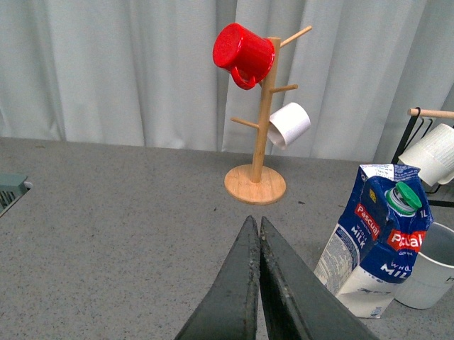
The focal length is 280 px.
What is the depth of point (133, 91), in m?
0.65
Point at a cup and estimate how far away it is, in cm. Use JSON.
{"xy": [430, 279], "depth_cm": 34.9}
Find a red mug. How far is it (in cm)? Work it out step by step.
Position in the image: (245, 53)
Endpoints: (215, 43), (268, 70)
Size in pixels = √((268 − 215)² + (70 − 43)²) = 59 px
True size ≈ 9.1 cm
Depth = focal length × true size ÷ size in pixels = 280 × 9.1 ÷ 59 = 43.2 cm
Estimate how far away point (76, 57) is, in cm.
61.0
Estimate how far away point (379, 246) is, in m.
0.28
